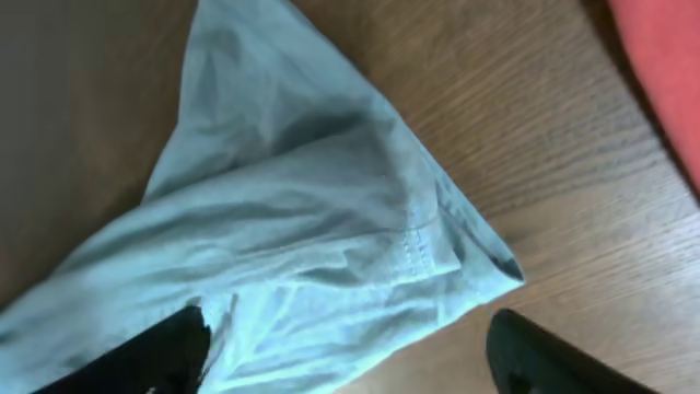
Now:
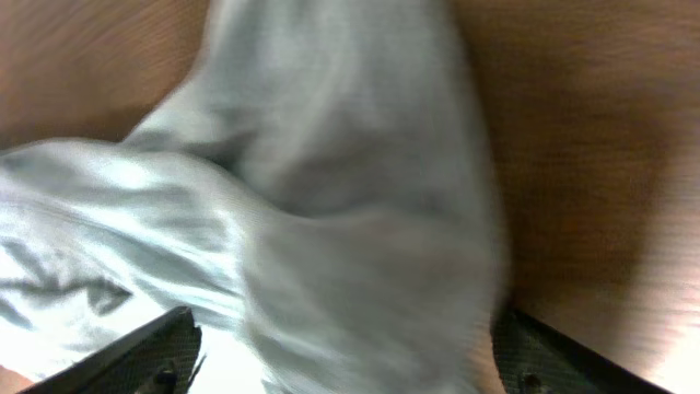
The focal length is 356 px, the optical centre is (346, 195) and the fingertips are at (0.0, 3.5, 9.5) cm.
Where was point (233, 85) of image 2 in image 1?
[208, 112]
